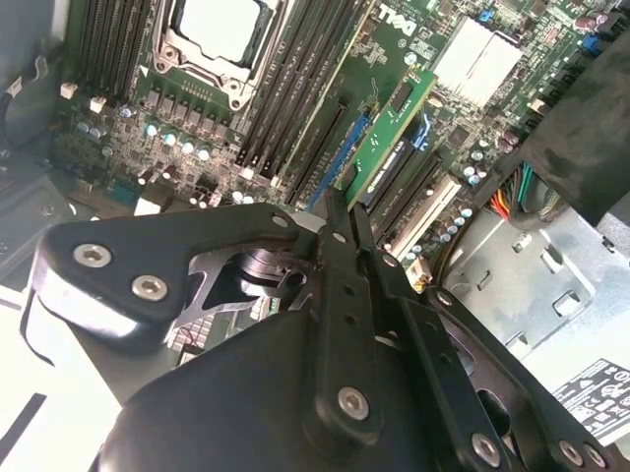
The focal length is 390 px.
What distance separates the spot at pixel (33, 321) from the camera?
Approx. 75 mm.
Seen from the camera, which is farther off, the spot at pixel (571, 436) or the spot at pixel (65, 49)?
The spot at pixel (65, 49).
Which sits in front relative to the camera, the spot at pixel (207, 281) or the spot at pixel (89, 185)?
The spot at pixel (207, 281).
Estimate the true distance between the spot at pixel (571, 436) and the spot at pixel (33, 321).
Approx. 117 mm.
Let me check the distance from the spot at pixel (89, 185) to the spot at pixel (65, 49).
Approx. 94 mm.
